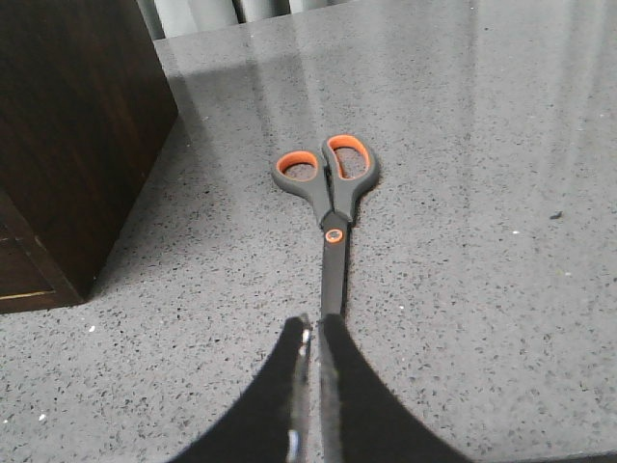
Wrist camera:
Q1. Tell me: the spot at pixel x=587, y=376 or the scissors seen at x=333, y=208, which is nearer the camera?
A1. the spot at pixel x=587, y=376

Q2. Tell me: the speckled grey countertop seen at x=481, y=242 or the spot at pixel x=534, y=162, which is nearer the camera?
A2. the speckled grey countertop seen at x=481, y=242

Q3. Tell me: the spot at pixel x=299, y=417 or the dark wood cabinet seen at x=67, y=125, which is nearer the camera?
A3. the spot at pixel x=299, y=417

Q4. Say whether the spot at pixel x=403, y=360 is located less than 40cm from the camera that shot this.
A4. yep

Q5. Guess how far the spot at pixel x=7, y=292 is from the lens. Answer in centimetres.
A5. 29cm

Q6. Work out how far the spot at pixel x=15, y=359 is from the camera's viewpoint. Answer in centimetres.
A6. 27cm

